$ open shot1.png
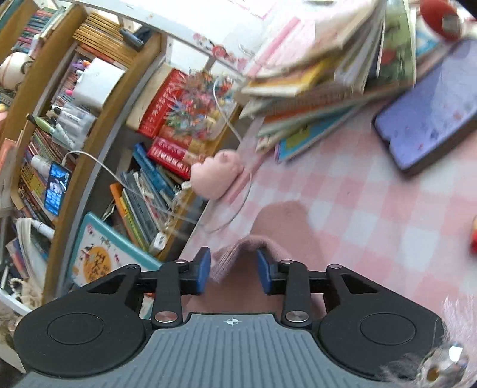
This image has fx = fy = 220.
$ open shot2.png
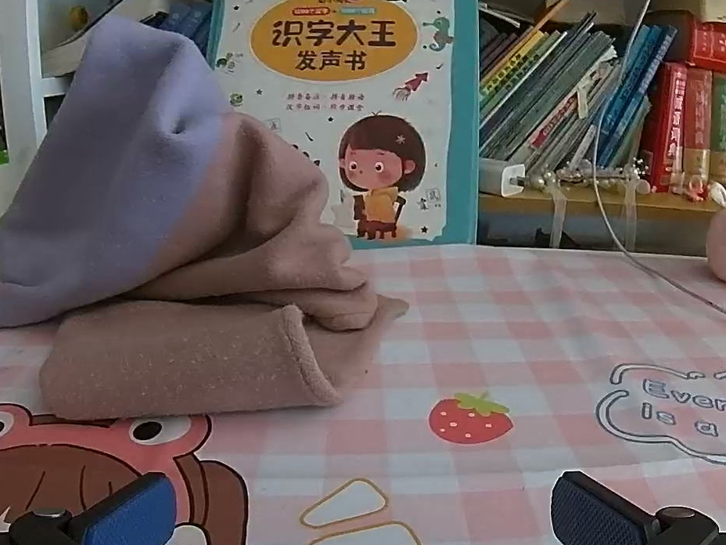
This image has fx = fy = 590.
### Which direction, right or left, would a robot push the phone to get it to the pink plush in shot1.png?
Right

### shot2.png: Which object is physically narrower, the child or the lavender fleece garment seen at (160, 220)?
The child

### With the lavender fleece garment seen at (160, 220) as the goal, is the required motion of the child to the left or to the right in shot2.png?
Left

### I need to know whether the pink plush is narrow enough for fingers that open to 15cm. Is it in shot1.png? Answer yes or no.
Yes

